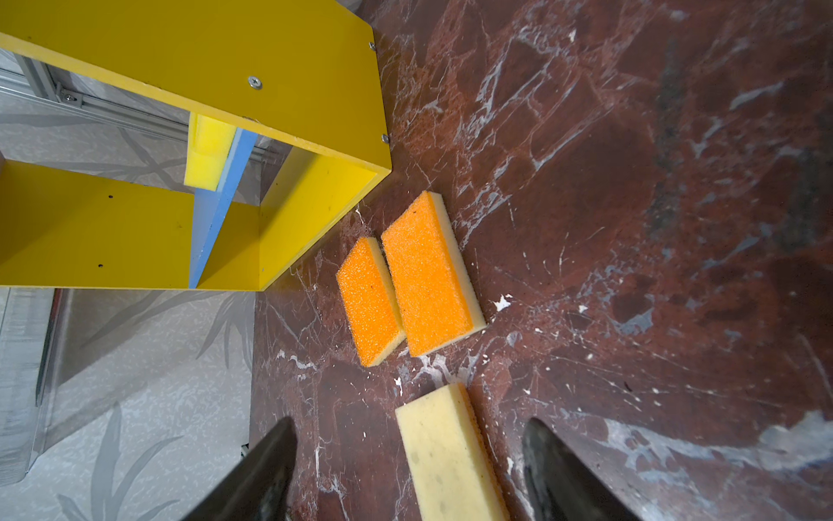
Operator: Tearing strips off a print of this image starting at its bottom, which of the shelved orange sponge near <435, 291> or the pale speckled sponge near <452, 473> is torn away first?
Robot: The pale speckled sponge.
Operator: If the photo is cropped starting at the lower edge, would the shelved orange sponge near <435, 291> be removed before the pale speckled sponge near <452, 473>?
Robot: No.
